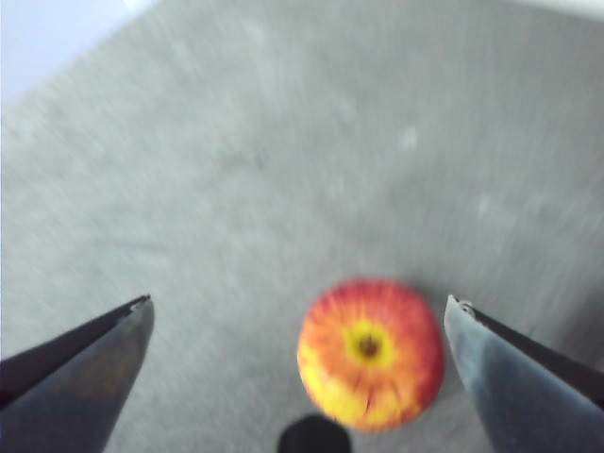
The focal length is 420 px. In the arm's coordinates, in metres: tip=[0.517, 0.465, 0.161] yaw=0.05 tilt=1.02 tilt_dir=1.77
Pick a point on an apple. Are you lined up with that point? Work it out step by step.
Apple: at (372, 356)
Where the gripper would land if lowered straight down: (341, 369)
Offset right in the picture ~ 0.013 m
Offset up in the picture ~ 0.004 m
Picture right, in the arm's axes = (cos(yaw), sin(yaw)) = (cos(0.05), sin(0.05)) = (0.999, 0.050)
Picture up, in the arm's axes = (-sin(yaw), cos(yaw)) = (-0.050, 0.999)
Move = offset right * picture right + offset up * picture up = 0.013 * (0.999, 0.050) + 0.004 * (-0.050, 0.999) = (0.013, 0.005) m
Target = tip + move = (0.517, 0.465) + (0.013, 0.005) = (0.530, 0.470) m
Length of the move = sqrt(0.013**2 + 0.005**2) = 0.014 m
Lined up (within 0.02 m)? 0.014 < 0.02, so yes
